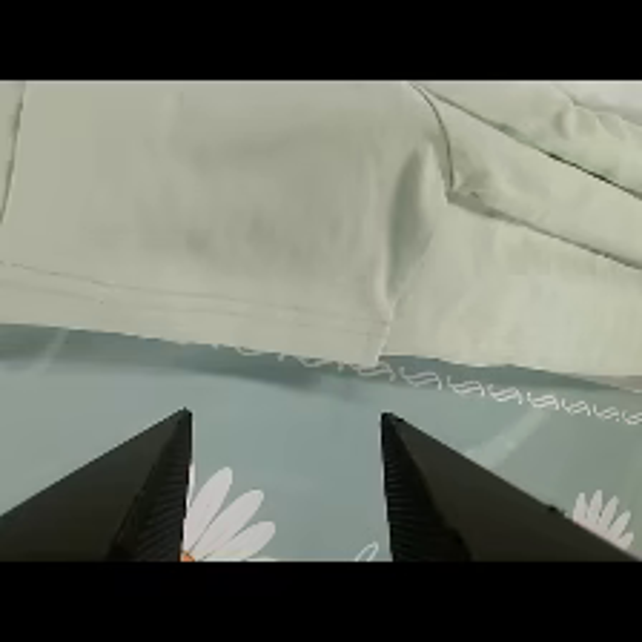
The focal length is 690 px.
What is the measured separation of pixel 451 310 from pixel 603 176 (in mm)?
148

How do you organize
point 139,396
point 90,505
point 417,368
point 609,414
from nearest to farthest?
point 90,505 → point 139,396 → point 417,368 → point 609,414

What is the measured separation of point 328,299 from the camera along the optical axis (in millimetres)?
329

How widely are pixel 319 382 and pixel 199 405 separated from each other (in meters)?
0.063

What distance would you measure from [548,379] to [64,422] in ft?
0.952

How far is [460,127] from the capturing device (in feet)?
1.183

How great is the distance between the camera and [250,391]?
31.3 cm

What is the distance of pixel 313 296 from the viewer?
32.5 cm

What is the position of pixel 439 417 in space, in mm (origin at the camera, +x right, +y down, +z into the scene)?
(77, 47, 379)

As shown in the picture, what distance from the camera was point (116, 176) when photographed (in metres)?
0.269

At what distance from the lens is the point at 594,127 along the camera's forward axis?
1.371 ft

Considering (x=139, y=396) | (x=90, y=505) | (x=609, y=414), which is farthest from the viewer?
(x=609, y=414)

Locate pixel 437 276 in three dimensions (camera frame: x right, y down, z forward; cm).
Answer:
(7.3, -2.9, 36.5)

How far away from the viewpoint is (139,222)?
0.276 metres

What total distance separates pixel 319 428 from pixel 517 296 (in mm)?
149

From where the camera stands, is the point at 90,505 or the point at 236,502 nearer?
the point at 90,505

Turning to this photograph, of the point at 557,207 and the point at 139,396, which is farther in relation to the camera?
the point at 557,207

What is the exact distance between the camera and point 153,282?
282 mm

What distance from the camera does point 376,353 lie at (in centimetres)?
34.9

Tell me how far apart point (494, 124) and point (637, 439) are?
0.835ft

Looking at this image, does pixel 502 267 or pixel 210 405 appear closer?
pixel 210 405

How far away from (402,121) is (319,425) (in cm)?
15.6

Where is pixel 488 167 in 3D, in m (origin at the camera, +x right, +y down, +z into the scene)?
(0.103, -0.090, 0.375)
